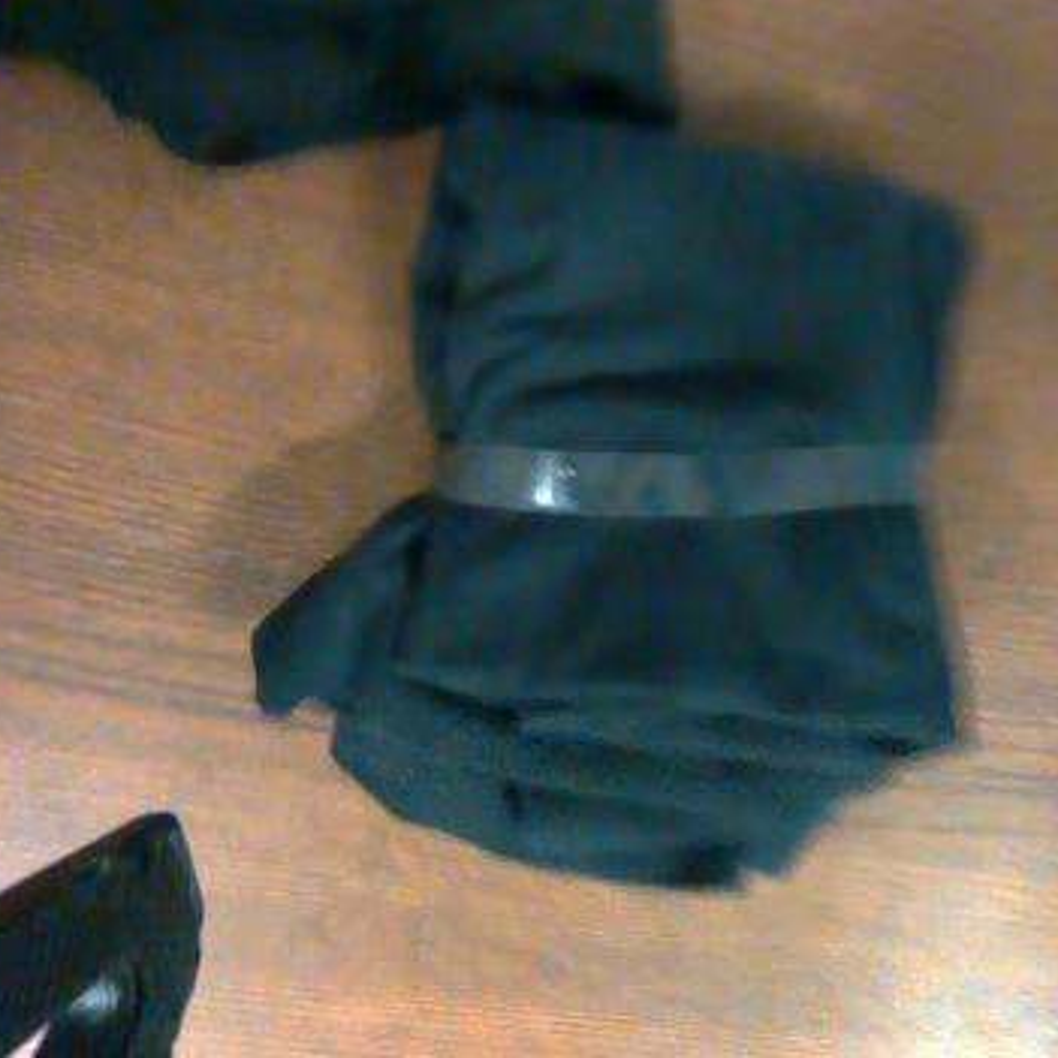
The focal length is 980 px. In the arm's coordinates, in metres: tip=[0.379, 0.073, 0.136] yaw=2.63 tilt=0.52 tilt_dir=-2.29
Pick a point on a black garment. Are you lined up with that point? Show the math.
Black garment: at (269, 64)
Spot straight below the gripper: (615, 715)
Gap right in the picture ≈ -0.068 m
Gap up in the picture ≈ 0.125 m
Picture right, in the arm's axes = (cos(yaw), sin(yaw)) = (cos(2.63), sin(2.63)) = (-0.872, 0.490)
Picture up, in the arm's axes = (-sin(yaw), cos(yaw)) = (-0.490, -0.872)
Move = gap right × picture right + gap up × picture up = -0.068 × (-0.872, 0.490) + 0.125 × (-0.490, -0.872) = (-0.002, -0.142) m
Target = tip + move = (0.379, 0.073) + (-0.002, -0.142) = (0.377, -0.069) m
Length of the move = √((-0.002)² + (-0.142)²) = 0.142 m
Lined up (within 0.02 m)? 0.142 ≥ 0.02, so no
